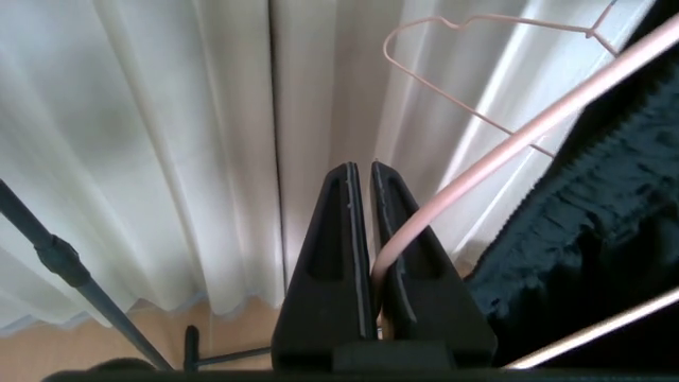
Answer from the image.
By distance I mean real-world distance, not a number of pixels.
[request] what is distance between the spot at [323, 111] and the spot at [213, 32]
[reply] 26.5 centimetres.
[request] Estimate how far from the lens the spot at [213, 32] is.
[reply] 60.7 centimetres.
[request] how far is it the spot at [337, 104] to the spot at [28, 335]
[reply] 128.1 centimetres.
